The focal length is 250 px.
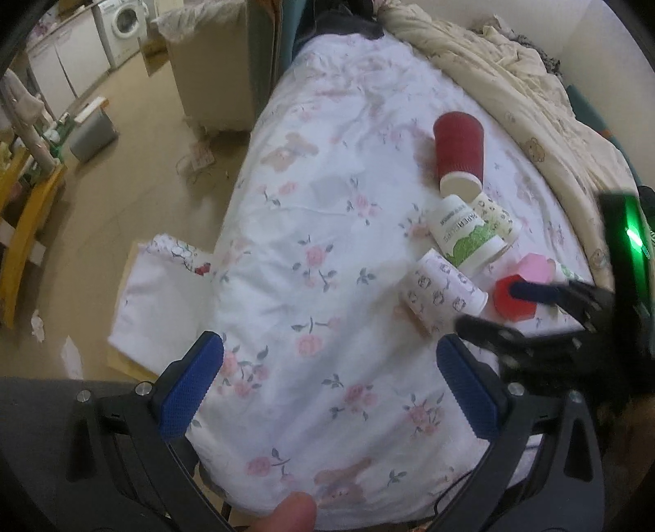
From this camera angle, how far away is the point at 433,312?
0.668ft

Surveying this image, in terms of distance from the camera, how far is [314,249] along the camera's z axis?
241mm

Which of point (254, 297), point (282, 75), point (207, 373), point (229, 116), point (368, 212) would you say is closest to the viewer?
point (207, 373)

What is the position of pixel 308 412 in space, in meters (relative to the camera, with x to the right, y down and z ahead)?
(-0.017, 0.122, 0.180)

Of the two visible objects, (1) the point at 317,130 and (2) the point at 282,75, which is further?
(2) the point at 282,75

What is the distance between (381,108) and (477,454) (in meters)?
0.50

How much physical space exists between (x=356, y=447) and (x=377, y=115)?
16.87 inches

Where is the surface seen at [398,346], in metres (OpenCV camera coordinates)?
(0.067, 0.080, 0.228)

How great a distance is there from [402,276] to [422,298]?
0.168ft

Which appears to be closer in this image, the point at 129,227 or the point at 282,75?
the point at 282,75

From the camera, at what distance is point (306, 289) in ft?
0.74

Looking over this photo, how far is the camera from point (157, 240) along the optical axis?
0.53 metres

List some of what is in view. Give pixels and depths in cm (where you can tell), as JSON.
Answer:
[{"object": "grey bin", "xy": [90, 131]}, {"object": "patterned cup", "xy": [441, 290], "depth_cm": 19.9}, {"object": "cream duvet", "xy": [511, 93], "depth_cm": 38.8}, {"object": "fallen pillow", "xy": [159, 294], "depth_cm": 50.5}, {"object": "washing machine", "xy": [123, 23]}]

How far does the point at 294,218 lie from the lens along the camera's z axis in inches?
9.31

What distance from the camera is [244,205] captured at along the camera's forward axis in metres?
0.24

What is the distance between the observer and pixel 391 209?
28.6 cm

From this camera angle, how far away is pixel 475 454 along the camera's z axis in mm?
184

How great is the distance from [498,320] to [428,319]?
0.466ft
